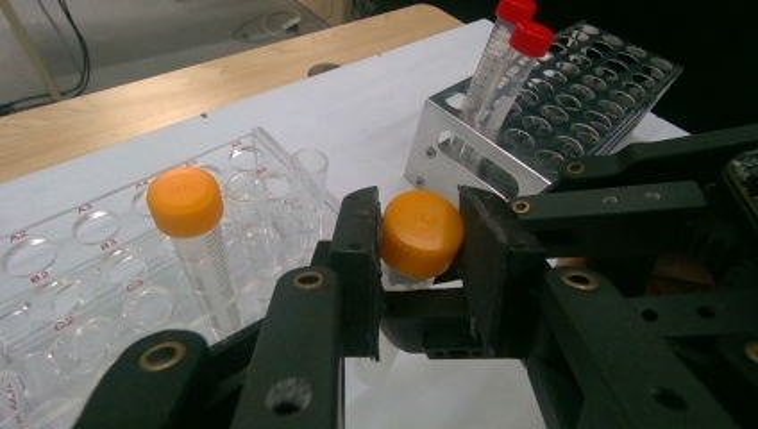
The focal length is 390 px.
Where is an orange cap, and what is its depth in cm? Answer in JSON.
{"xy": [422, 233], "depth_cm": 10.1}
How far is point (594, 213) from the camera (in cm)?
11.4
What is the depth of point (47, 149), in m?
0.30
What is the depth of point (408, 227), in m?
0.10
